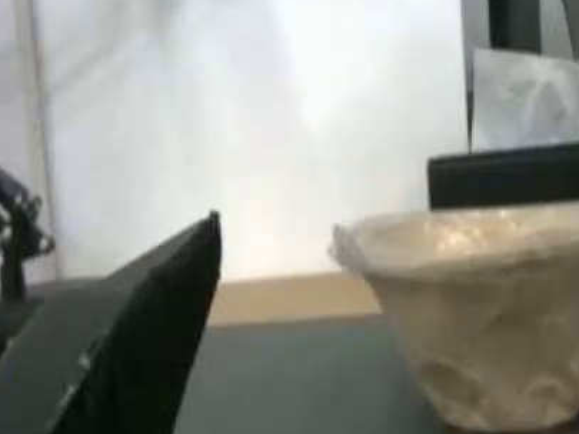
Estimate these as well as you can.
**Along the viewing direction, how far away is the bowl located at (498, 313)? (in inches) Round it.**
10 inches

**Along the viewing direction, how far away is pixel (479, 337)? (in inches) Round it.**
10 inches

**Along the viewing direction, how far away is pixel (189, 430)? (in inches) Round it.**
15 inches

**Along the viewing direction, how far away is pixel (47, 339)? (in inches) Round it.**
4 inches

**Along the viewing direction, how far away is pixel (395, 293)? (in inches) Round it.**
10 inches

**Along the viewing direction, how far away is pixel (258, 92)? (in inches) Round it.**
35 inches

